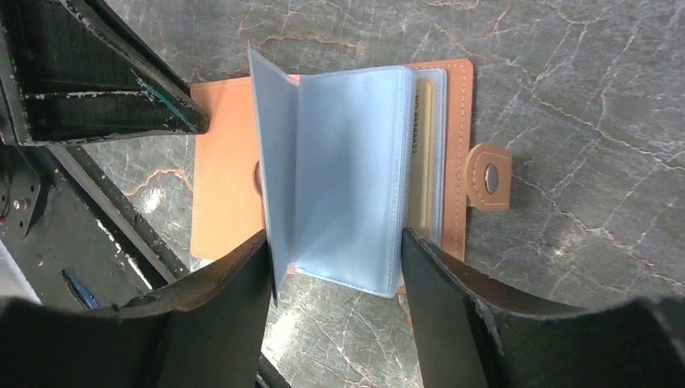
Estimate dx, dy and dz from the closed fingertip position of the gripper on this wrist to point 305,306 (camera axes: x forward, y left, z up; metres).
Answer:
(0.041, 0.018, -0.044)

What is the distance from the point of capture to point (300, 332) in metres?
0.193

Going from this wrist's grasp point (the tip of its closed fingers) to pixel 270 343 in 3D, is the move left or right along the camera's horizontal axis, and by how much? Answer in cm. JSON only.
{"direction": "left", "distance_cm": 4.0}

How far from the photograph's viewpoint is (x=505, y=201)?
0.131m

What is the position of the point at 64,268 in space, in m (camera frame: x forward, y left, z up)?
(0.294, 0.235, -0.062)

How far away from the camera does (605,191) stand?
12.8 cm

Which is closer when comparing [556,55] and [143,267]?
[556,55]

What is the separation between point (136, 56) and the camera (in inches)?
6.48

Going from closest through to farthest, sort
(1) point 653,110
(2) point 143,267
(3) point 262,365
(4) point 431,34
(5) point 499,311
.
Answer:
(5) point 499,311 < (1) point 653,110 < (4) point 431,34 < (3) point 262,365 < (2) point 143,267

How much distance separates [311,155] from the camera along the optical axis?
15.1cm

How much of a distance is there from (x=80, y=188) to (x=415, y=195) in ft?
0.955

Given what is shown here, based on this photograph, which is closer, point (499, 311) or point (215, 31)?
point (499, 311)

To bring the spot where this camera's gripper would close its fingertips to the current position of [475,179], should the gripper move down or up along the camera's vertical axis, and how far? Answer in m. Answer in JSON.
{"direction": "up", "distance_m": 0.023}

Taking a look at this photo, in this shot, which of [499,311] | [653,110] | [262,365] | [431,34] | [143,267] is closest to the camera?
[499,311]

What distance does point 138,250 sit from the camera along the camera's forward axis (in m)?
0.265

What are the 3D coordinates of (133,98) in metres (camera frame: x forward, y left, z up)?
(0.173, 0.104, 0.049)

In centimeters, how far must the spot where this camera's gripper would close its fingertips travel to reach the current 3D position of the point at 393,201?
3.0

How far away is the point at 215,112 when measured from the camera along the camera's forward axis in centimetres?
20.3

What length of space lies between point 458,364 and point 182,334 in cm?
5.9

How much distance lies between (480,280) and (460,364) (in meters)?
0.022

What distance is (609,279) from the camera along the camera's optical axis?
0.422ft

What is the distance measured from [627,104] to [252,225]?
0.571ft

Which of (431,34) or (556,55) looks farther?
(431,34)

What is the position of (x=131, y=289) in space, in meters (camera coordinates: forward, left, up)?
(0.261, 0.158, -0.071)

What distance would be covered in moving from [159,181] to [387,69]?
184 millimetres

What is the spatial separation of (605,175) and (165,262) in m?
0.267

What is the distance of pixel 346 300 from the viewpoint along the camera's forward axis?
0.179 meters
